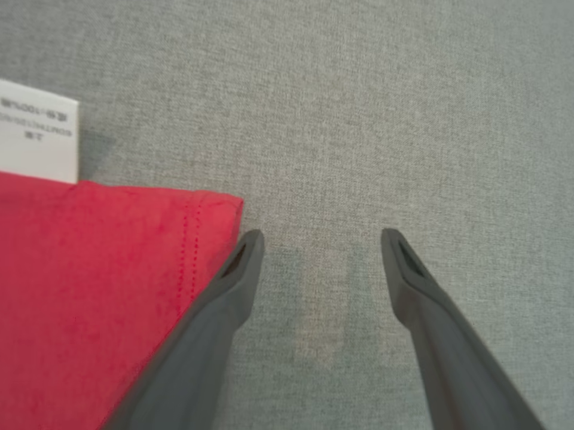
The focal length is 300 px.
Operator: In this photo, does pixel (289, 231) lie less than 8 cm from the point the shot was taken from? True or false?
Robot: False
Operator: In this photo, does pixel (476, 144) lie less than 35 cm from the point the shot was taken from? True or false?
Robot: True
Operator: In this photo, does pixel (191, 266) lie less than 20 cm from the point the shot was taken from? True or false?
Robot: True
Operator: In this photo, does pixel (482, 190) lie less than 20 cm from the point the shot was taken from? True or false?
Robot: True
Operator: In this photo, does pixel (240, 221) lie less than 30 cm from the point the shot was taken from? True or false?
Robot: True
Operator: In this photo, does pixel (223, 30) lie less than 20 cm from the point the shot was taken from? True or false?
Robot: True
